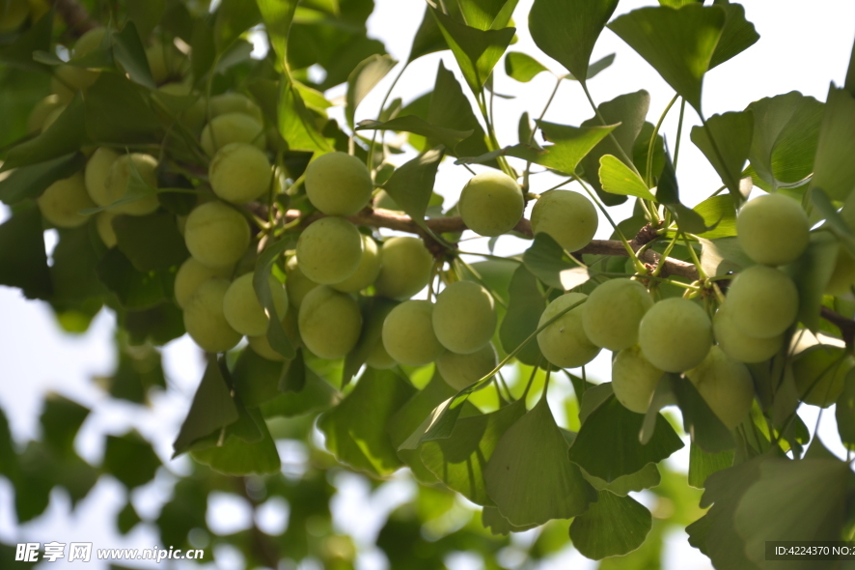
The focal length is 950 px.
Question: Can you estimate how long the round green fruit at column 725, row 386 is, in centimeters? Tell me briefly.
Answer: Looks like 2.5 centimetres.

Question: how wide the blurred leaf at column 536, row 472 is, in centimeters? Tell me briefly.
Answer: Roughly 4.0 centimetres.

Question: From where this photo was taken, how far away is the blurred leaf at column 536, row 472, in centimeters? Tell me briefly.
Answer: Looks like 35.8 centimetres.

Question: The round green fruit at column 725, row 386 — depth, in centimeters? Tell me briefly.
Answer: Somewhere near 30.7 centimetres.

